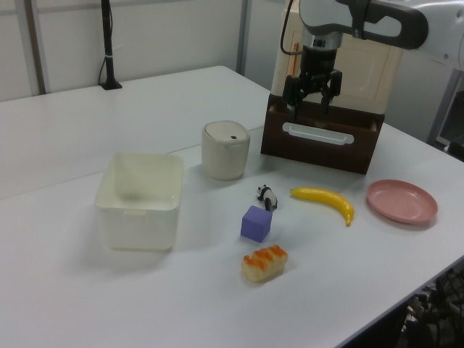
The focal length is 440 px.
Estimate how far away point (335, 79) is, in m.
1.027
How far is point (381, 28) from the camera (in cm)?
70.2
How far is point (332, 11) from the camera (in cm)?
75.9
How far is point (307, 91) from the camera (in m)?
0.996
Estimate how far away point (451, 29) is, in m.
0.646
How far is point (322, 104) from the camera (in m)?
1.070
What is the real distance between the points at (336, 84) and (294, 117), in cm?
12.8
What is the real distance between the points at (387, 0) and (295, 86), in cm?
25.1
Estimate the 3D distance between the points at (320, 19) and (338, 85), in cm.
28.3
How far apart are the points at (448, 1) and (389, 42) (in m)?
0.097
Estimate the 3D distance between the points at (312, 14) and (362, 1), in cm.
9.6
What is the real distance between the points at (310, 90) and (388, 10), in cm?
32.5
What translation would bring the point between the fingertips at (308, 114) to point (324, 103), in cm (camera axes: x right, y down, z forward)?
4.0, -2.9, 0.7
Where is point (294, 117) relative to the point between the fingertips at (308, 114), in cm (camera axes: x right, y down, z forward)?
-3.7, 1.1, -3.2
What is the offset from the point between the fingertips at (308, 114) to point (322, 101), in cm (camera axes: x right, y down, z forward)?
3.7, -3.3, 1.1
